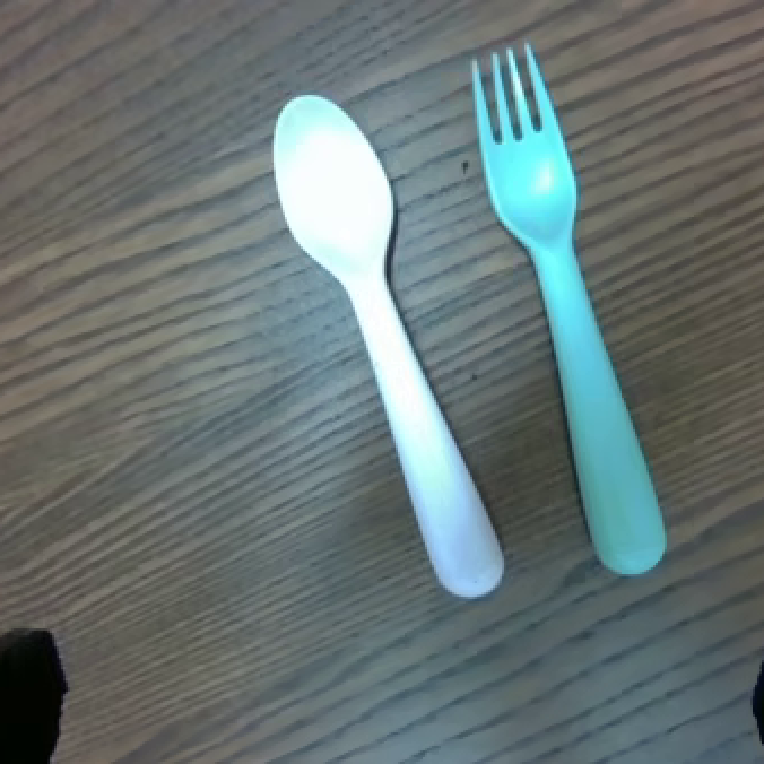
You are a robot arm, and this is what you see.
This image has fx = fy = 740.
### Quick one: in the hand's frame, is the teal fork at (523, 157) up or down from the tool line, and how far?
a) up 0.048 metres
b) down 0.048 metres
a

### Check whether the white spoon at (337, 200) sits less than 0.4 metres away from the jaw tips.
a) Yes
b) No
a

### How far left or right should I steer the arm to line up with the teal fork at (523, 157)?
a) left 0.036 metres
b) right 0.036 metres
b

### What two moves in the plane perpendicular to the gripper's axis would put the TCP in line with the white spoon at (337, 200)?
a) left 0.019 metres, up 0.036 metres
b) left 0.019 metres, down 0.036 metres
a

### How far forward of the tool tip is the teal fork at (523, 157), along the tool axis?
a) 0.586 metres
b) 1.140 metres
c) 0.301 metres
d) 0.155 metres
d

